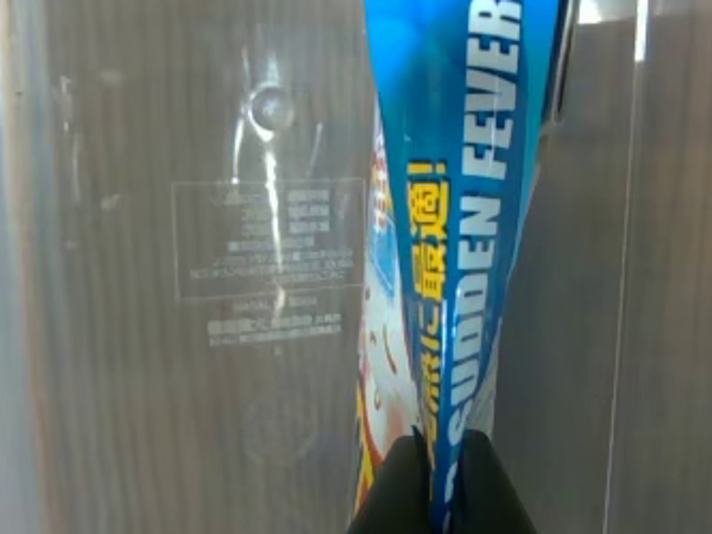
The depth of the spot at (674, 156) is 21.8 centimetres.
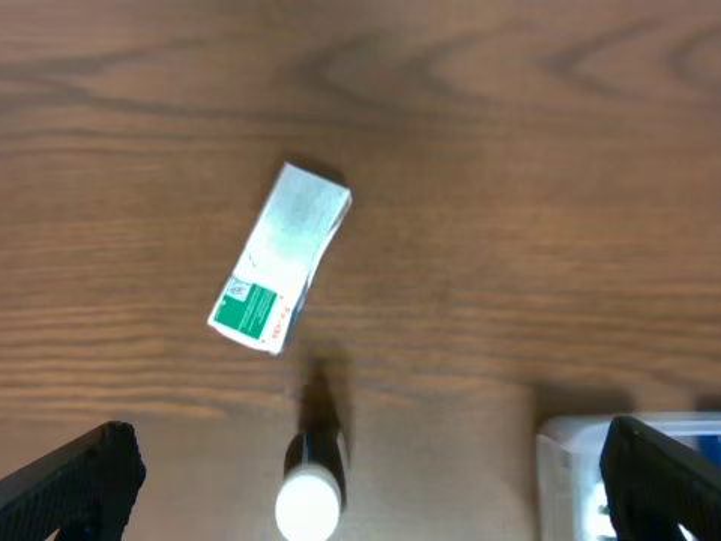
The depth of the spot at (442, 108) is 37.5 centimetres.
